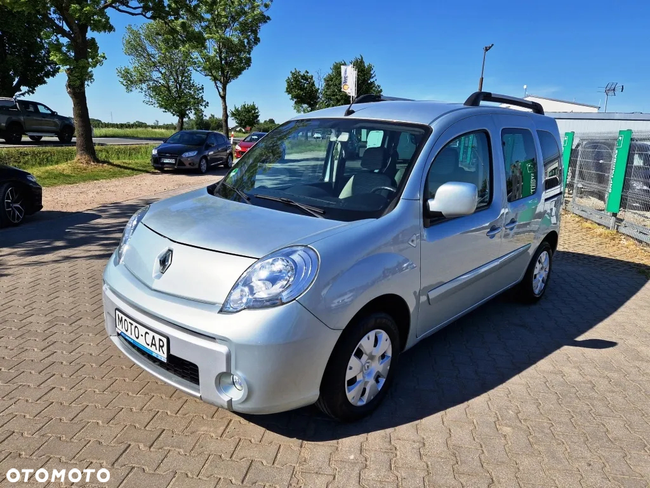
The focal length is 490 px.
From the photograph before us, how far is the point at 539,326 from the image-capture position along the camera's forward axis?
4684 mm

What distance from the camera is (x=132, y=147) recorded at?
69.1 feet

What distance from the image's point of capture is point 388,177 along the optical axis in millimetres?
3229

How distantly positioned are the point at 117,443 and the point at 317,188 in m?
1.97

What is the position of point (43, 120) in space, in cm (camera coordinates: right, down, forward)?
(-1350, -592, 2355)

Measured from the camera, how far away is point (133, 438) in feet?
9.00

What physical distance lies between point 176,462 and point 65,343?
73.2 inches

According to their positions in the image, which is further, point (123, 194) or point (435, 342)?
point (123, 194)

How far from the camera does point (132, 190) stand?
12.9 metres

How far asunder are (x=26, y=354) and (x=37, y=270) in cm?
238

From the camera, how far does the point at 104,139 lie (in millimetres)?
30656

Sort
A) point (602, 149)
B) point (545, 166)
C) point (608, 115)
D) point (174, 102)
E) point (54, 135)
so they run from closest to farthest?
point (545, 166), point (602, 149), point (54, 135), point (608, 115), point (174, 102)

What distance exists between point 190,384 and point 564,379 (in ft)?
9.07

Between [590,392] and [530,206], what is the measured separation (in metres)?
1.70

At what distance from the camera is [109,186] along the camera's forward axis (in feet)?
44.3

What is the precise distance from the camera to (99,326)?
4207 mm

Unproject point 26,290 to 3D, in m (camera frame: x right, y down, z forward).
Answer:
(-3.03, 0.47, 5.00)

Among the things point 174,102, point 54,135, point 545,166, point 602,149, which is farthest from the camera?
point 174,102

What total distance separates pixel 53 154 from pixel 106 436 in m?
16.7

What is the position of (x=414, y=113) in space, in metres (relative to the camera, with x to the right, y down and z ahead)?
(0.65, -0.95, 3.57)

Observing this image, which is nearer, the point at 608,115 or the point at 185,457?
the point at 185,457

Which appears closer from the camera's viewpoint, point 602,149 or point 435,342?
point 435,342

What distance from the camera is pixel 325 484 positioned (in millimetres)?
2465
